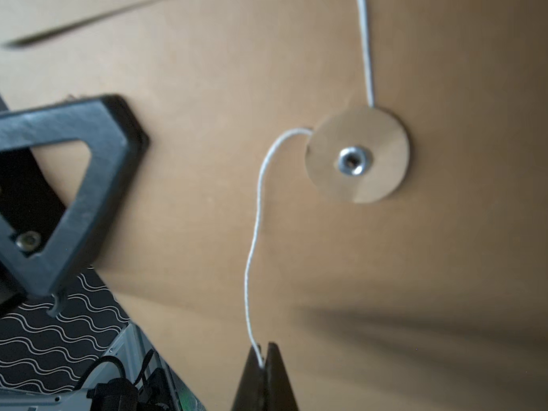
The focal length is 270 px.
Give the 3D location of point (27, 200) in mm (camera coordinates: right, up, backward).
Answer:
(-90, 2, -94)

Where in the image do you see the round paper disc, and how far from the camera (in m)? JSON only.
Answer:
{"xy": [356, 154], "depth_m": 0.063}

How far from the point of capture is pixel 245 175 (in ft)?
0.25

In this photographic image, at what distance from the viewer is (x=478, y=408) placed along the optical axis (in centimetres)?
10.8

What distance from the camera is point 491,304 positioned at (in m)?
0.08

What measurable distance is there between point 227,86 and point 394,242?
0.195 feet

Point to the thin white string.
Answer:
(254, 240)

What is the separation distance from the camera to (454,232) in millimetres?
71

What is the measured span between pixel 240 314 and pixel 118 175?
70 mm

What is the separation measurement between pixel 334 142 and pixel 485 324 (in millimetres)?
73

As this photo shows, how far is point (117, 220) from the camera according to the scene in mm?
99

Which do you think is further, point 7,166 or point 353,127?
point 7,166

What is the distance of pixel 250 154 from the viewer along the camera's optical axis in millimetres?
73

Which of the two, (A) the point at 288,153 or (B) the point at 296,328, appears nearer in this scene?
(A) the point at 288,153

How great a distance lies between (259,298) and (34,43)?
0.334 ft

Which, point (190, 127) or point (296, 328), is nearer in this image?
point (190, 127)

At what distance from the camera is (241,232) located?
0.09m

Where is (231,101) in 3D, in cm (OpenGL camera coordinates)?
(-1.1, 2.4, -6.7)

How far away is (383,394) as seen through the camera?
0.395 ft
